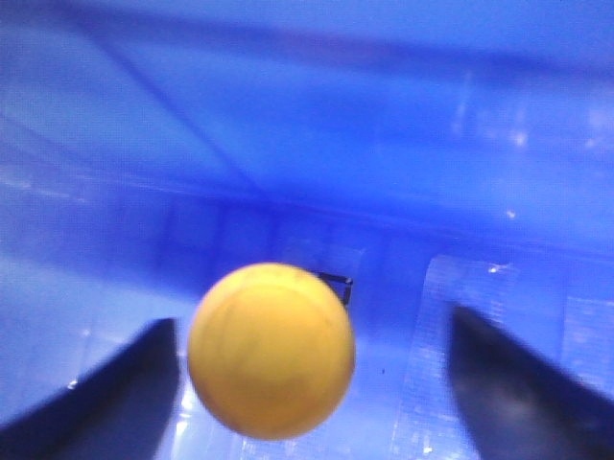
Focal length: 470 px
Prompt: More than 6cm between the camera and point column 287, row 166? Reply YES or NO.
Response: YES

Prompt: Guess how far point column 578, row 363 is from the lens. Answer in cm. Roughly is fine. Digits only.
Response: 16

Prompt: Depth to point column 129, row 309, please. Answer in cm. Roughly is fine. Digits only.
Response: 19

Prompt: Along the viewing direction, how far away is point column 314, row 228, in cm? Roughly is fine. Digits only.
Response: 18

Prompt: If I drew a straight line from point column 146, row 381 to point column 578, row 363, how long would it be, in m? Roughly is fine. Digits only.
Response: 0.14

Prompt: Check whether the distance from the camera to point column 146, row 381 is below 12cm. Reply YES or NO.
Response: YES

